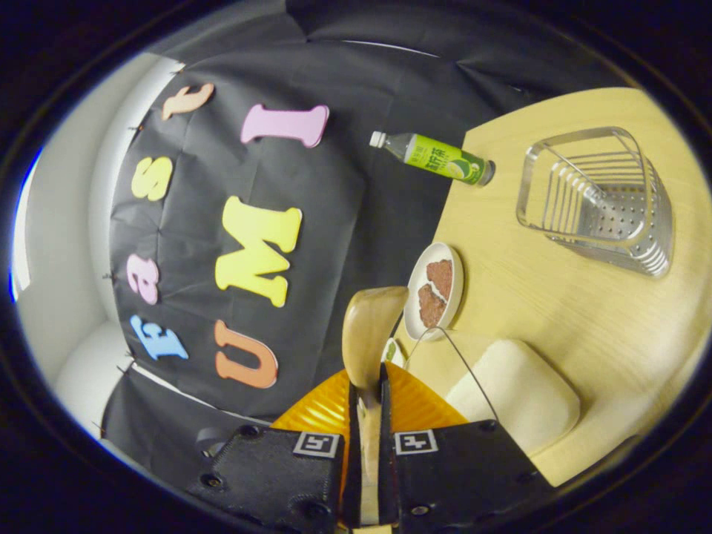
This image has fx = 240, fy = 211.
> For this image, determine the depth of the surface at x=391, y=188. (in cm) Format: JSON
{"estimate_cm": 64.2}
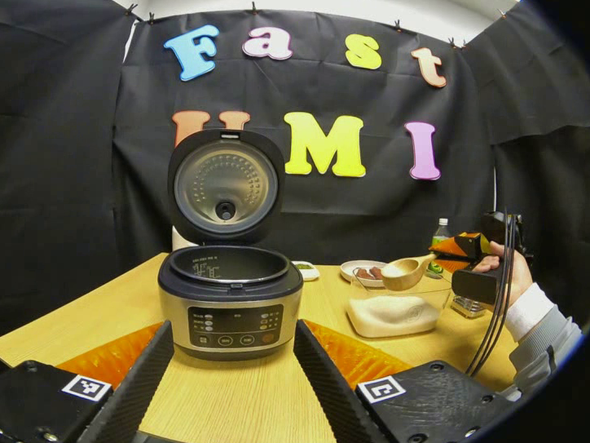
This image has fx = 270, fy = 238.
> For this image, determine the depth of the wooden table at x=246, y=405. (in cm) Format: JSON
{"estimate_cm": 22.9}
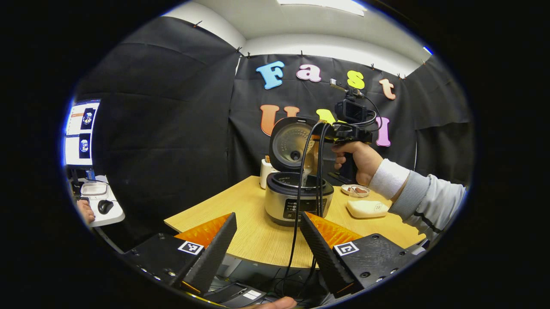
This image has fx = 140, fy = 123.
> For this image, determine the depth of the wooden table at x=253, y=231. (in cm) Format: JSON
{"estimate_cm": 31.7}
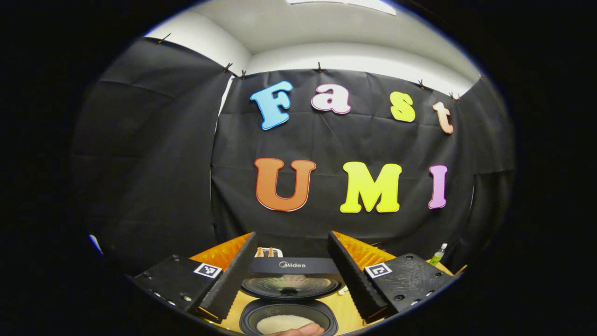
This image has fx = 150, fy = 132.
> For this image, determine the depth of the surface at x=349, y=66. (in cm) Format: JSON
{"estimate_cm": 75.1}
